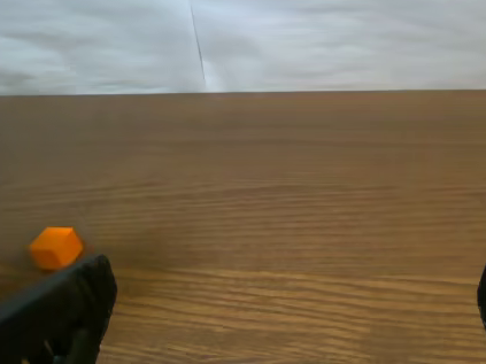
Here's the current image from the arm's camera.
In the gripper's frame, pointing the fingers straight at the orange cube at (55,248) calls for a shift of 20.9 cm to the left and 14.5 cm down.
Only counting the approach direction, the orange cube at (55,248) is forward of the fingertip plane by 17.0 cm.
